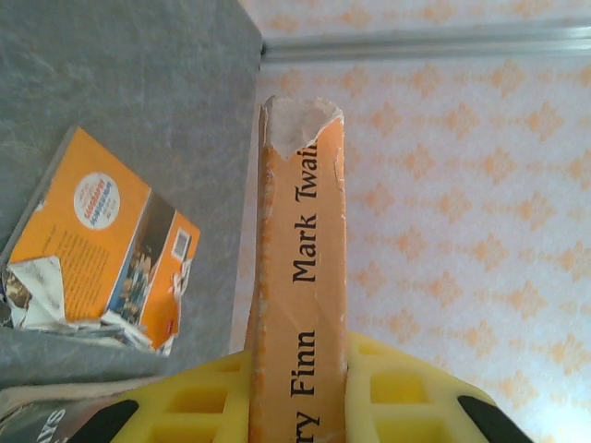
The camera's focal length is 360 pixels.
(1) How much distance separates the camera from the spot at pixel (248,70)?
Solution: 0.593 m
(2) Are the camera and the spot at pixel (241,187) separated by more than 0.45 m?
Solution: yes
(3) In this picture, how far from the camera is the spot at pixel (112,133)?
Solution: 0.339 m
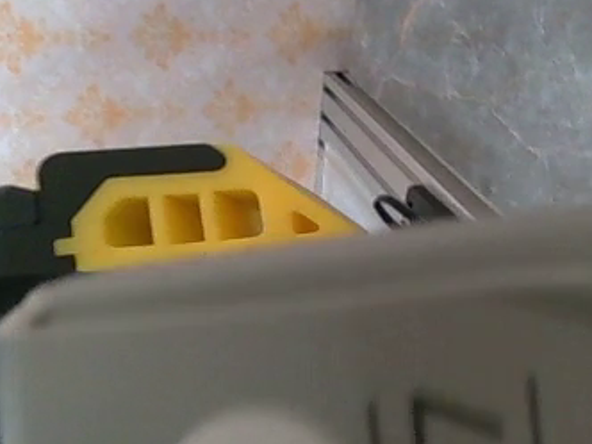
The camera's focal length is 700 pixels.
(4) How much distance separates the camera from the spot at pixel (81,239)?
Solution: 0.149 m
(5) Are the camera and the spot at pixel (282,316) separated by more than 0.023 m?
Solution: yes
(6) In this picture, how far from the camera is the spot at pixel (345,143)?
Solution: 0.671 m
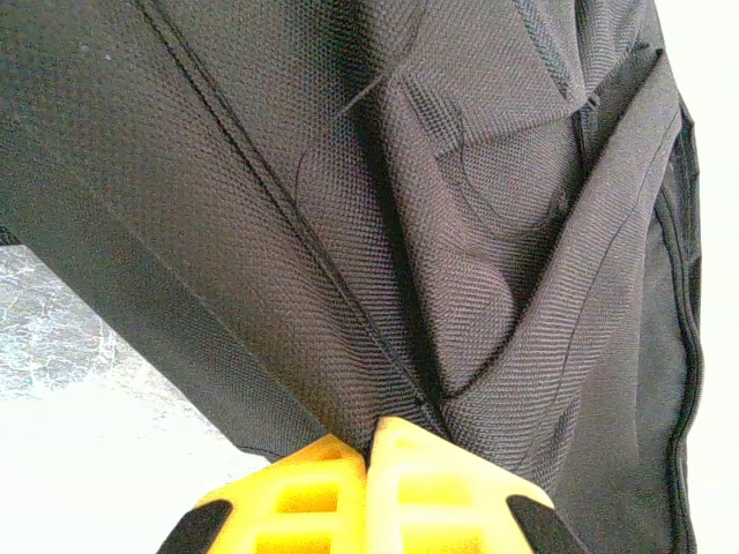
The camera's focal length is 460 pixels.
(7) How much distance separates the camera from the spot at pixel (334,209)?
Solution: 0.111 m
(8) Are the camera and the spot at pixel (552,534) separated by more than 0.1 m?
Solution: no
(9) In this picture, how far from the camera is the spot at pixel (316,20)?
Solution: 0.116 m
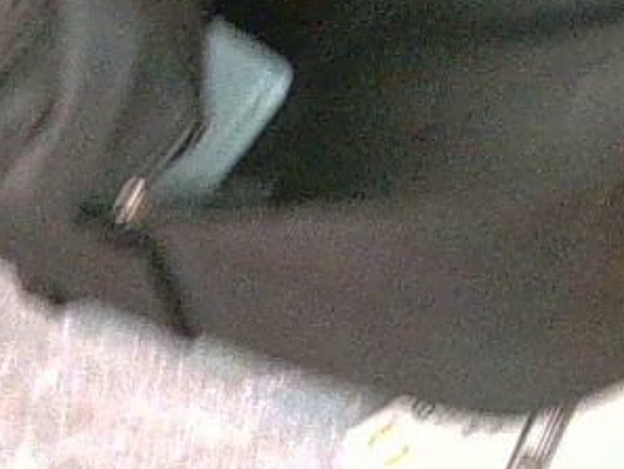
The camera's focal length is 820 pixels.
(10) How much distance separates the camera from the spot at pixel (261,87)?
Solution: 0.321 m
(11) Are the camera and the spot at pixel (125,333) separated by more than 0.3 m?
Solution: yes
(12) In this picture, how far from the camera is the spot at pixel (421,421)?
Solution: 0.323 m
